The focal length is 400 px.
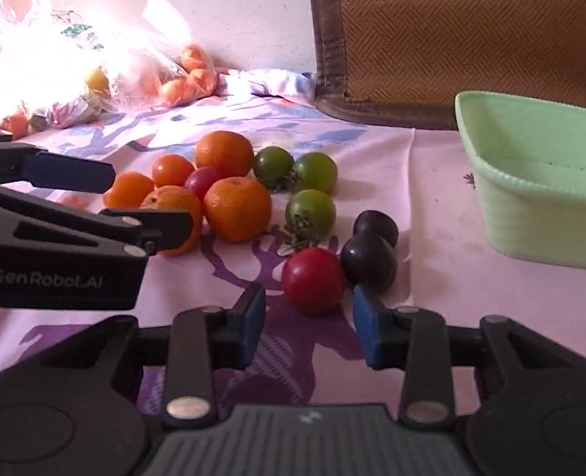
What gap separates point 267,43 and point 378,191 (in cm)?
30.5

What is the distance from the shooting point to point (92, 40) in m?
0.429

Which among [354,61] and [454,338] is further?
[354,61]

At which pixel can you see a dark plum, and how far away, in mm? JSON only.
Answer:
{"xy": [369, 263], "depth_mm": 177}

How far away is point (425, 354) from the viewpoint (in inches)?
3.00

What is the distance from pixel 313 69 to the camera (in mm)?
469

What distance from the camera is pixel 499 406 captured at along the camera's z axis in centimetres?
5.6

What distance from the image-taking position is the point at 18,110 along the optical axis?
1.283 ft

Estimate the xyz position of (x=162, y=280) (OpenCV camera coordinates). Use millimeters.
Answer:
(-67, 23, 201)

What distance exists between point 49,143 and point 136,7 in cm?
25.4

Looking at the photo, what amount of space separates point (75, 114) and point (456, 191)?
0.394 meters

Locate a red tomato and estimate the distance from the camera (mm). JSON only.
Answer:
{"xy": [313, 281], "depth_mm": 171}

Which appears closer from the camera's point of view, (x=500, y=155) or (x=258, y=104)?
(x=500, y=155)

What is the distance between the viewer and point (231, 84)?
0.477 meters

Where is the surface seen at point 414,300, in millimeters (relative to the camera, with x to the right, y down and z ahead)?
(56, 30, 182)

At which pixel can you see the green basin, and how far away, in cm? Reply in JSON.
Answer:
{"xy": [583, 201], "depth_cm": 15.0}

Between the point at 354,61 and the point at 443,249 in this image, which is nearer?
the point at 443,249

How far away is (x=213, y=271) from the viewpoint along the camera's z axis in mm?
206

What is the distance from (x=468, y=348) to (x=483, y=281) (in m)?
0.116

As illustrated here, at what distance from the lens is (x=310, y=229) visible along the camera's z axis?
0.214 m
